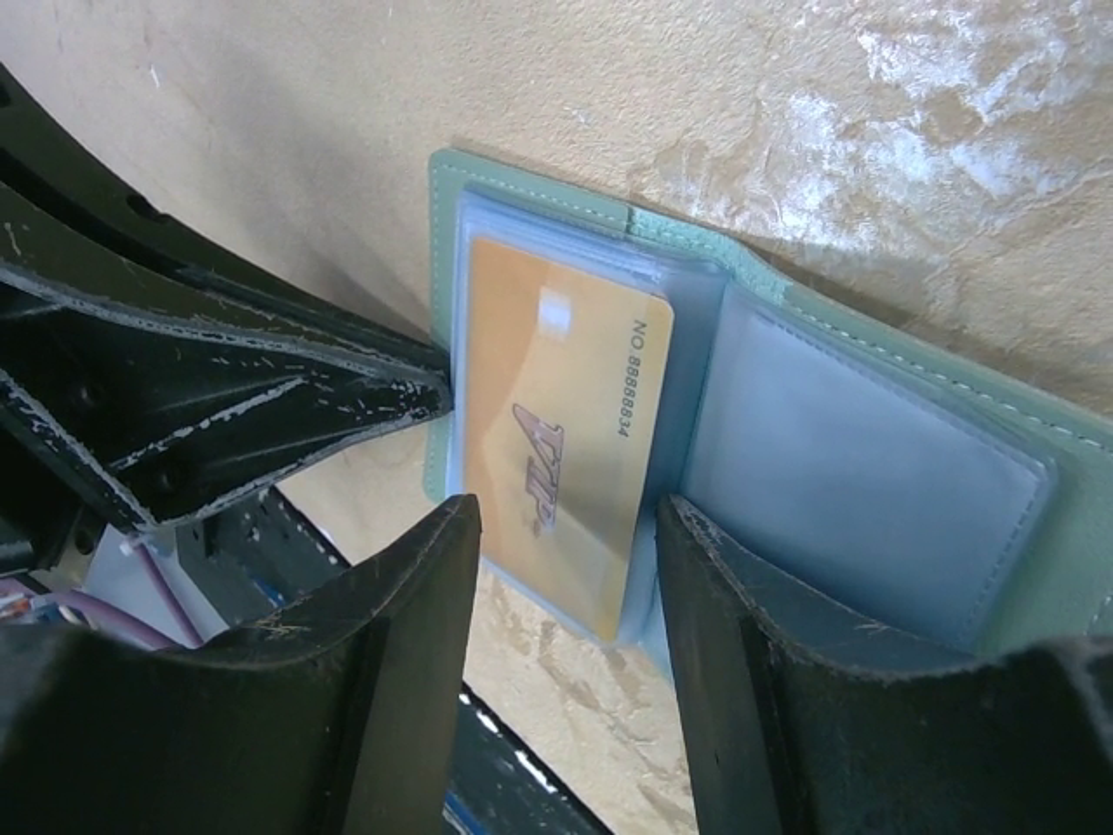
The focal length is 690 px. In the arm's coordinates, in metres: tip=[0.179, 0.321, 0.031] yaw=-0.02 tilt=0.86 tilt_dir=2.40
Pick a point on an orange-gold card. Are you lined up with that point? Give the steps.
Orange-gold card: at (566, 343)
Spot straight below the gripper: (581, 501)
Offset right in the image ≈ -0.004 m
Offset up in the image ≈ 0.035 m
Image right, in the arm's axes = (cos(yaw), sin(yaw)) = (cos(-0.02), sin(-0.02)) = (1.000, -0.020)
Image up, in the arm's axes = (-sin(yaw), cos(yaw)) = (0.020, 1.000)
Move = offset right × image right + offset up × image up = -0.004 × (1.000, -0.020) + 0.035 × (0.020, 1.000) = (-0.003, 0.035) m
Target = tip + move = (0.179, 0.321) + (-0.003, 0.035) = (0.176, 0.356) m
Distance to move = √((-0.003)² + 0.035²) = 0.035 m
Lined up (within 0.02 m)? 0.035 ≥ 0.02, so no
